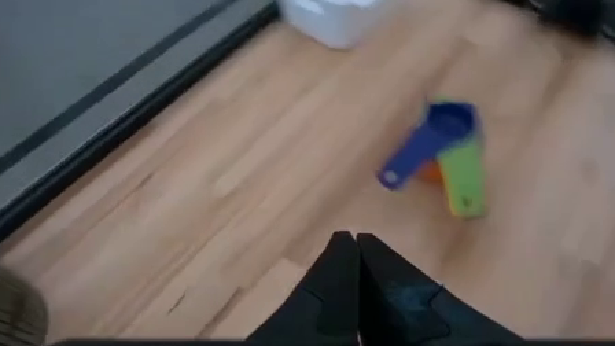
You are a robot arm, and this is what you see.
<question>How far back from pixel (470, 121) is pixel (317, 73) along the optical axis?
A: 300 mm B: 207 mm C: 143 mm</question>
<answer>C</answer>
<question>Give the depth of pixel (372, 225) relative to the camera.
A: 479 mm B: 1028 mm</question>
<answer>A</answer>
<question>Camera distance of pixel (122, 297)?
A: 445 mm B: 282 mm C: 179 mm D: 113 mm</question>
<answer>A</answer>
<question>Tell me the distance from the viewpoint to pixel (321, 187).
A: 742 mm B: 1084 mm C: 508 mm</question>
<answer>C</answer>
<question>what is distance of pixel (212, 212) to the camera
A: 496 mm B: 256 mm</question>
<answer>A</answer>
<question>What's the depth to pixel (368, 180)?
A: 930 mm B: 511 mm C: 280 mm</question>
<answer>B</answer>
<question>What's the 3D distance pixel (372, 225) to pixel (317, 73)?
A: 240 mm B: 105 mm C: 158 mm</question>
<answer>A</answer>
